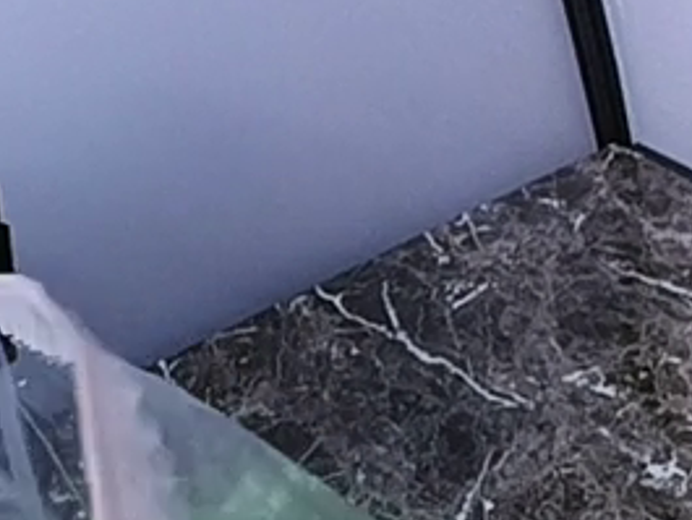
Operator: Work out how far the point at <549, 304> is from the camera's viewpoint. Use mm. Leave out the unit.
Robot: 702
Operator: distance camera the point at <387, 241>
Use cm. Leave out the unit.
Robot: 90.6
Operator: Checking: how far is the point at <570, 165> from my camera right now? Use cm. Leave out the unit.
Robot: 89.8
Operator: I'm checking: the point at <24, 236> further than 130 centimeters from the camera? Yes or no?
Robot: No
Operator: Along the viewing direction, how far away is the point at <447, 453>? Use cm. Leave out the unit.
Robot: 59.5
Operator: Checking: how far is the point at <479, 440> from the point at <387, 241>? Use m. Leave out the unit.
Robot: 0.342
